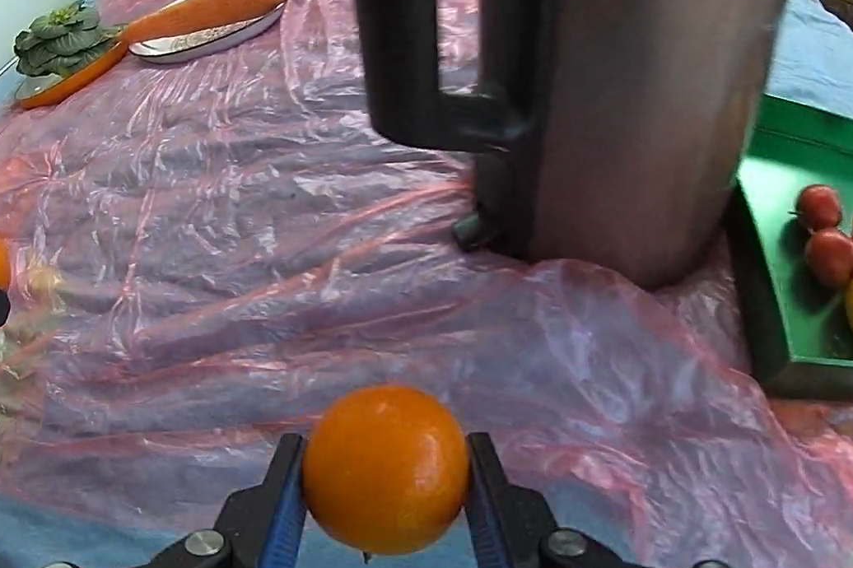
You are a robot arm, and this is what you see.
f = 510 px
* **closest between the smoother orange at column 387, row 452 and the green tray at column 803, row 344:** the smoother orange
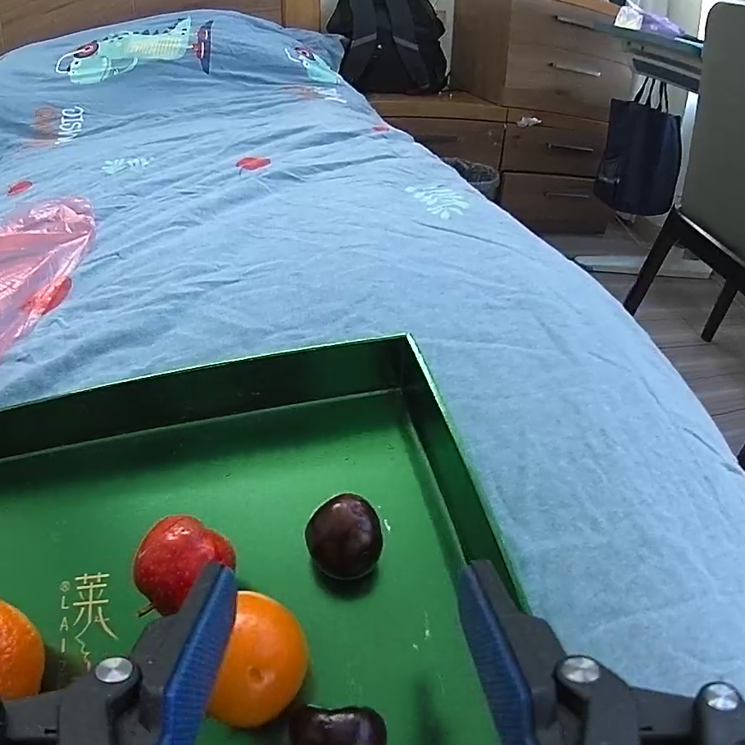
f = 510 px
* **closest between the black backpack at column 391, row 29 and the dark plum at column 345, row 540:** the dark plum
